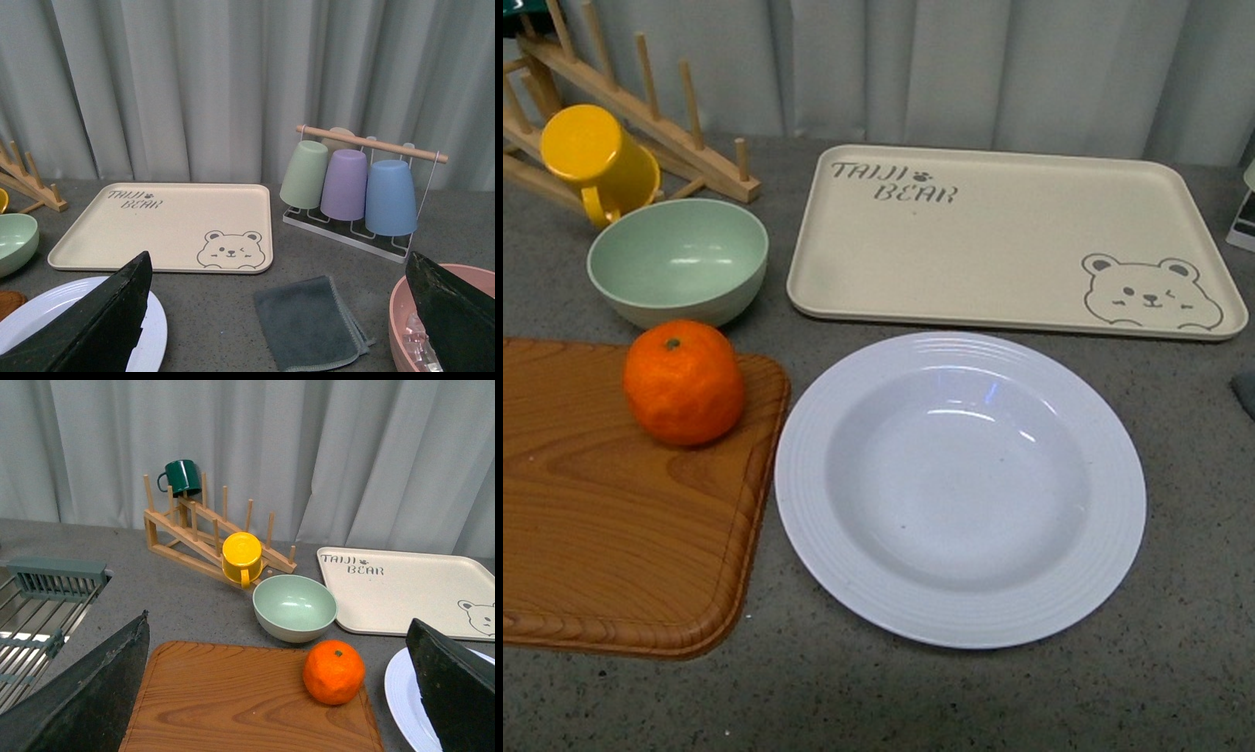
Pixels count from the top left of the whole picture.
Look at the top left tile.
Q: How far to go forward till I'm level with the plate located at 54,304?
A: 20.3 cm
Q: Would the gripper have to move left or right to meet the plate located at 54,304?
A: left
